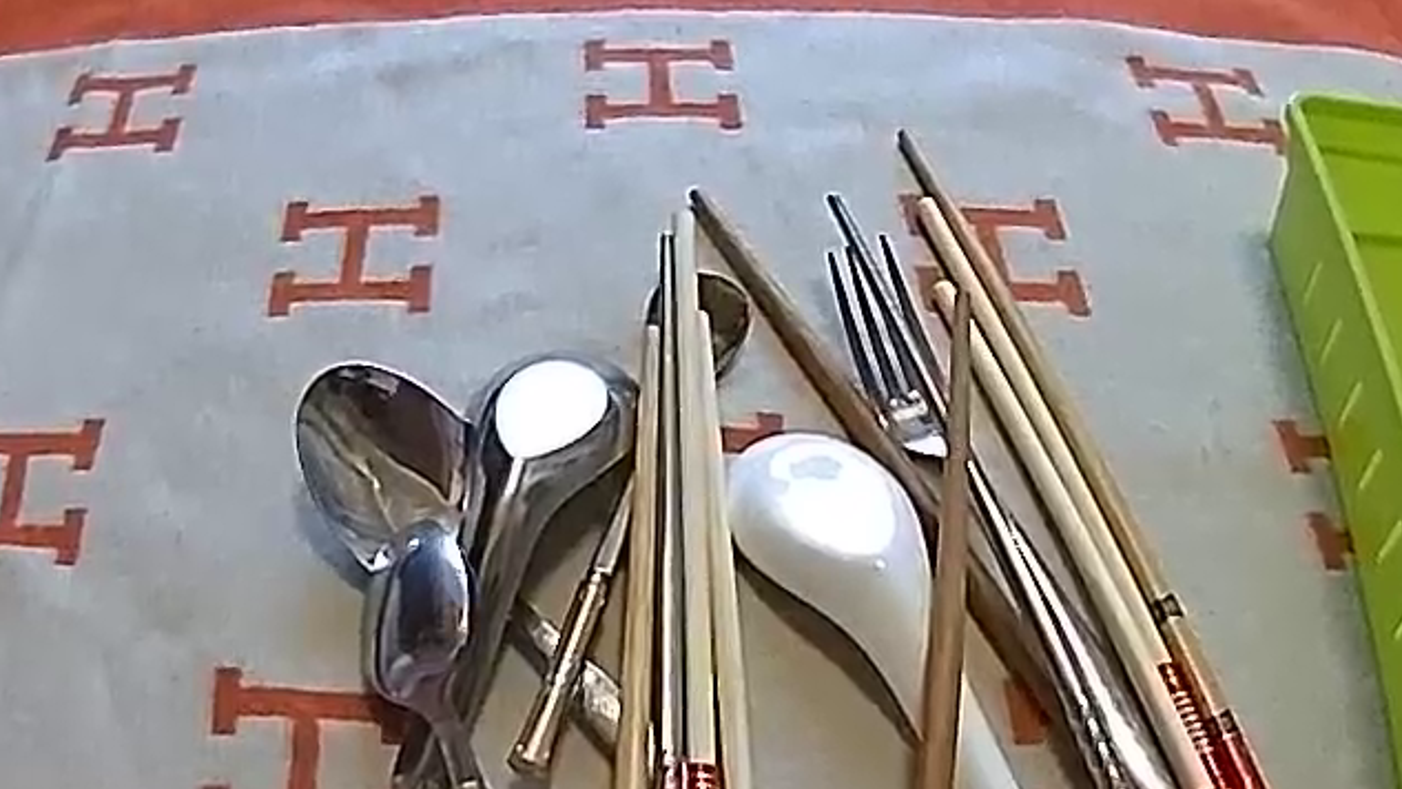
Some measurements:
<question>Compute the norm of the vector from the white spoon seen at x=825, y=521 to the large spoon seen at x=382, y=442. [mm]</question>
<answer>Approx. 101 millimetres.</answer>
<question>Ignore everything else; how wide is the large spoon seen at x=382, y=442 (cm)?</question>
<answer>Approx. 3.8 centimetres.</answer>
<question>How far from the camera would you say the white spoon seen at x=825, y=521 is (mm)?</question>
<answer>Approx. 297 millimetres.</answer>
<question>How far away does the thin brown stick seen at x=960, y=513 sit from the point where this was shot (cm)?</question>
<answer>Approx. 30.7 centimetres.</answer>
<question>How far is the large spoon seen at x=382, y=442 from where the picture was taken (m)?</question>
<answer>Approx. 0.305 metres.</answer>
